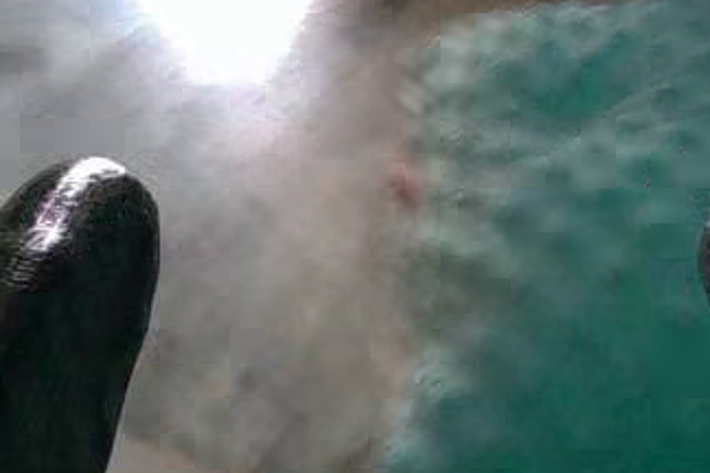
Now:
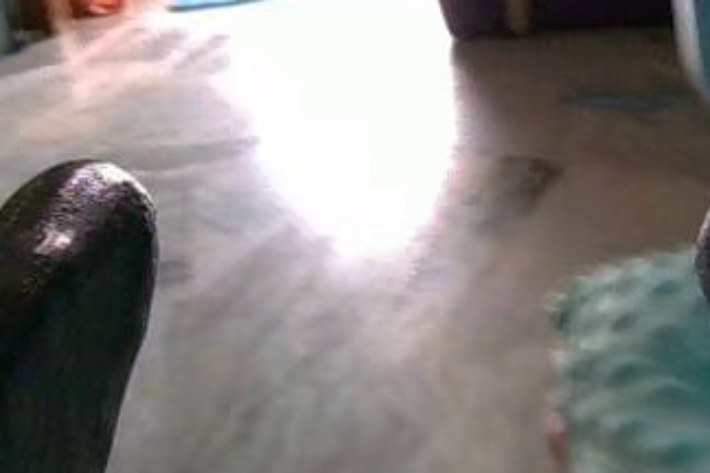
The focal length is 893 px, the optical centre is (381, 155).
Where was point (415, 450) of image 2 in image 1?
[270, 230]
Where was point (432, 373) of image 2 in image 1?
[289, 164]
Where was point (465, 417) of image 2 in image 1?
[319, 203]
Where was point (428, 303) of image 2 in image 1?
[288, 100]
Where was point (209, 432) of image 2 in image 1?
hidden
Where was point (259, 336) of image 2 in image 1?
[119, 124]
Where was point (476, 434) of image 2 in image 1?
[328, 218]
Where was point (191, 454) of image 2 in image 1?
hidden
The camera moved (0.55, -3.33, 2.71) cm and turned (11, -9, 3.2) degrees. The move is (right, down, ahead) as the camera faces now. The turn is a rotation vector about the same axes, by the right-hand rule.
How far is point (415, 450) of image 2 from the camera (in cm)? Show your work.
Same point in image 1: (270, 230)
Lens distortion: small
Without the rotation = (270, 230) rotated by (-11, 9, -3.2) degrees = (419, 409)
Parallax in y = 409 - 450 = -41 px
Pixels from centre = 409 - 155 = 254 px
Depth = (focal length * move down - pixels from centre * move ahead) / parallax = (893 * (-3.33) - 254 * 2.71) / (-41) = (-2973.69 - 688.34) / (-41) = -3662.03 / (-41) = 89.3 cm
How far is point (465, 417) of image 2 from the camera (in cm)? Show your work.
Same point in image 1: (319, 203)
Lens distortion: small
Without the rotation = (319, 203) rotated by (-11, 9, -3.2) degrees = (468, 379)
Parallax in y = 379 - 417 = -38 px
Pixels from centre = 379 - 155 = 224 px
Depth = (focal length * move down - pixels from centre * move ahead) / parallax = (893 * (-3.33) - 224 * 2.71) / (-38) = (-2973.69 - 607.04) / (-38) = -3580.73 / (-38) = 94.2 cm
